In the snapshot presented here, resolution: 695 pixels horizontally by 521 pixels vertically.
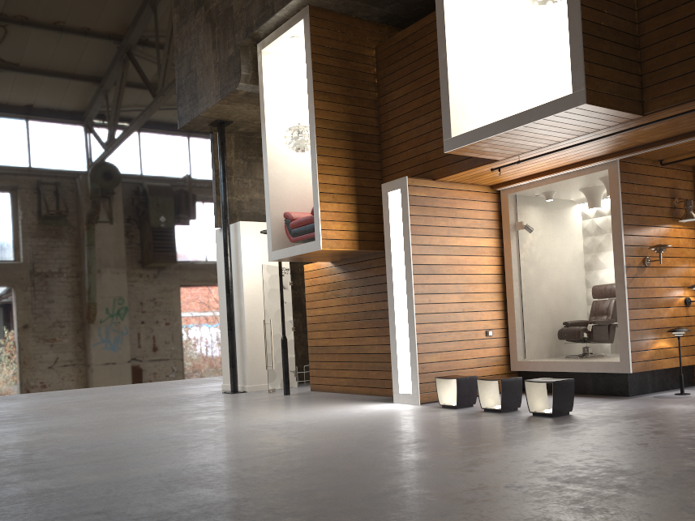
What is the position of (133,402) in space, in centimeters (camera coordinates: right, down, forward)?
(-374, 248, 1251)

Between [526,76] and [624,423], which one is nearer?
[624,423]

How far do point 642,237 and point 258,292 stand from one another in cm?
712

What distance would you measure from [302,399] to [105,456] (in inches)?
194

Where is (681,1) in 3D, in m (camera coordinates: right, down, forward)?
(3.23, -2.50, 7.07)

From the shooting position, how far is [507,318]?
10.6 m

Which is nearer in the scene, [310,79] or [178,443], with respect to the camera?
[178,443]

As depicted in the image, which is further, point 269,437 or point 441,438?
point 269,437

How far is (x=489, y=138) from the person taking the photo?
793 cm

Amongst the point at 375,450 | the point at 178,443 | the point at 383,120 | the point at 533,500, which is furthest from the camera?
the point at 383,120

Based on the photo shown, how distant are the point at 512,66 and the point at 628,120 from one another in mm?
2064

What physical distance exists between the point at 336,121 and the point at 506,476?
697 cm

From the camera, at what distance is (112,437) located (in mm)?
8001

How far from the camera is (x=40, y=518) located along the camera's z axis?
14.3ft

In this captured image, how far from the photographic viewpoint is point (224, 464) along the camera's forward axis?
19.2ft

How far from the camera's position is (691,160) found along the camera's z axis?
31.5ft

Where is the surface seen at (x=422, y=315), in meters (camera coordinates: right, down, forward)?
(1.02, 0.75, 9.68)

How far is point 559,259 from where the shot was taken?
11.1 meters

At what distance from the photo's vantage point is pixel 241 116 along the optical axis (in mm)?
13453

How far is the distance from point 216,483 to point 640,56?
5862mm

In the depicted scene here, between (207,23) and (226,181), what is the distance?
2753 millimetres

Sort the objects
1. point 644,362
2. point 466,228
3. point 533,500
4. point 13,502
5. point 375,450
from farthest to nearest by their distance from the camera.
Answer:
point 466,228, point 644,362, point 375,450, point 13,502, point 533,500

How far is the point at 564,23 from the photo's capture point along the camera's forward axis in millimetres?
9215
